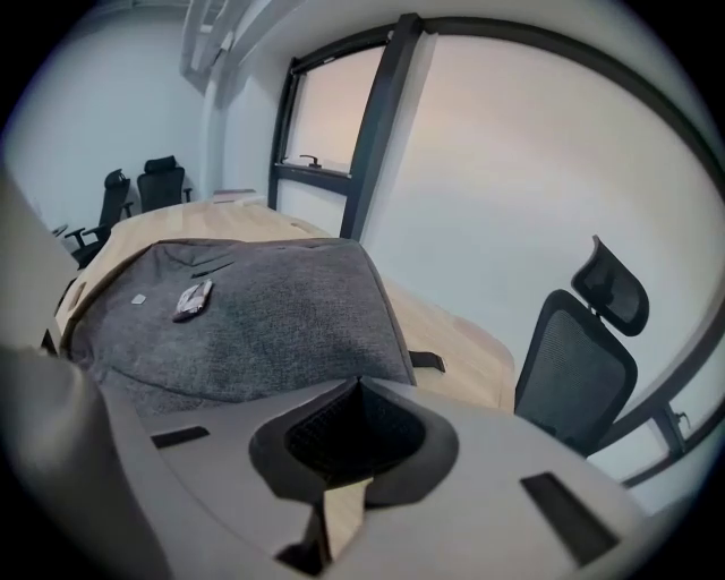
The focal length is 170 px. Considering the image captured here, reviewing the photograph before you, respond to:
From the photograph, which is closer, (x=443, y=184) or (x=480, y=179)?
(x=480, y=179)

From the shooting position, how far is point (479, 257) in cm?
52.7

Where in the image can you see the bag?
[259, 317]

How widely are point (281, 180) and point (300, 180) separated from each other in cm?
30.6

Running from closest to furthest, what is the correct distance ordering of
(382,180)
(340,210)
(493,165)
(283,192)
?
1. (493,165)
2. (382,180)
3. (340,210)
4. (283,192)

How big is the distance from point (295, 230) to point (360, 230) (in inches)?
14.65

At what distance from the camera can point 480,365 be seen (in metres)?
0.25

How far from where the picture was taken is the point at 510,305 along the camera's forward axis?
0.50 metres

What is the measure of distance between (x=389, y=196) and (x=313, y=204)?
19.49 inches

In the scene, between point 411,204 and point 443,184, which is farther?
point 411,204

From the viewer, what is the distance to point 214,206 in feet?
1.89

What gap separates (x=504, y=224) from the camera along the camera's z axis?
43.6cm

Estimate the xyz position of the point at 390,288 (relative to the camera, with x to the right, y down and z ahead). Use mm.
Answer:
(64, -13, 369)

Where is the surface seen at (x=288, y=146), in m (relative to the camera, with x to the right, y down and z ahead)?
(-0.529, -1.075, 0.962)

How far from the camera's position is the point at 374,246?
81.8cm

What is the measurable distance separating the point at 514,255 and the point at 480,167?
0.31 metres

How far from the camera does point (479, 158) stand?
1.333 ft

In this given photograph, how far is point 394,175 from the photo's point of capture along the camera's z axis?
62.3 cm
